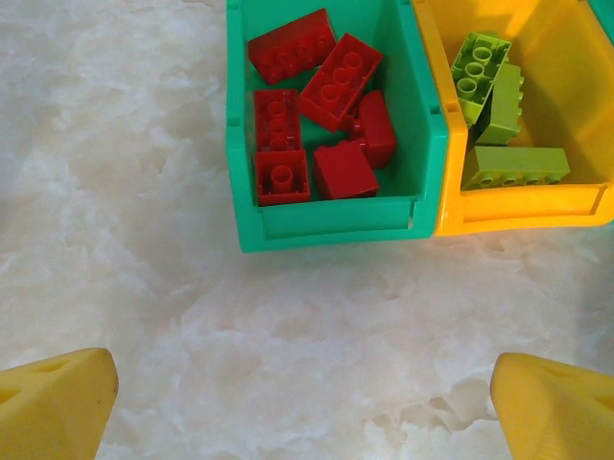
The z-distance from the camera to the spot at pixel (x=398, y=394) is 22.9 cm.
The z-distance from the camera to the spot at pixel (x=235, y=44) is 22.5 cm.
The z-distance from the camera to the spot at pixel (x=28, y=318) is 23.5 cm.
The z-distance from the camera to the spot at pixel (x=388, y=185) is 27.3 cm.
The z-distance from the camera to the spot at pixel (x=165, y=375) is 22.7 cm.
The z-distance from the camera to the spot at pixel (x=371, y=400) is 22.7 cm.
